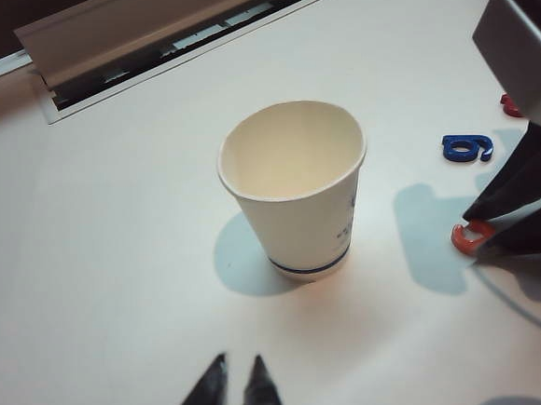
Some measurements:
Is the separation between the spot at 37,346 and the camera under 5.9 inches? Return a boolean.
False
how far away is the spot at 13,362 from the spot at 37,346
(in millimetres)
15 millimetres.
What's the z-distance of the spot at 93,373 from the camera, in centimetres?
23.7 centimetres.
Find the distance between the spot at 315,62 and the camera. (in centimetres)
40.7 centimetres.
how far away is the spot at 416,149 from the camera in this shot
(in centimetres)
30.6 centimetres.
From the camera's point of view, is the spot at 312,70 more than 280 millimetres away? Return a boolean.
True
